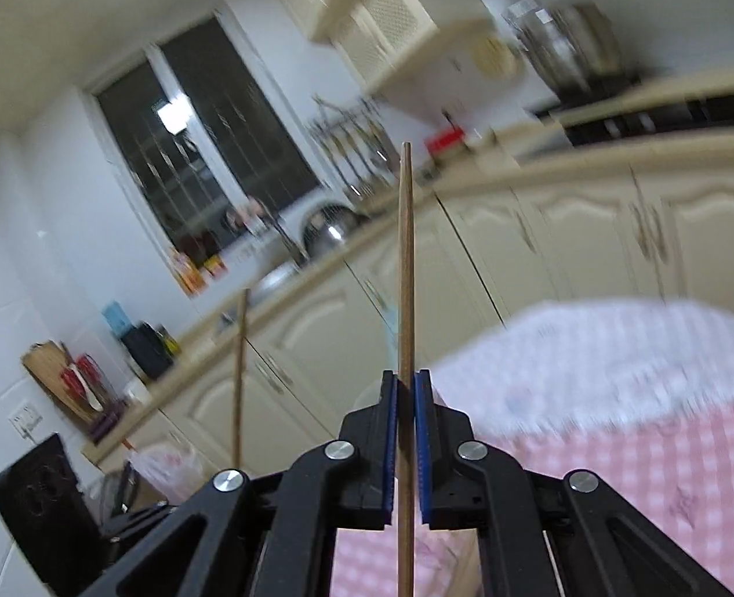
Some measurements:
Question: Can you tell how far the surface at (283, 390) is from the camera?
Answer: 122.5 cm

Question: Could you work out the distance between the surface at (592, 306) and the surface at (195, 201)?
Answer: 177.4 cm

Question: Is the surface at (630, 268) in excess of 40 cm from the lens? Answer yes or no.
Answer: yes

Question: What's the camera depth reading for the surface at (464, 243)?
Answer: 136.9 cm

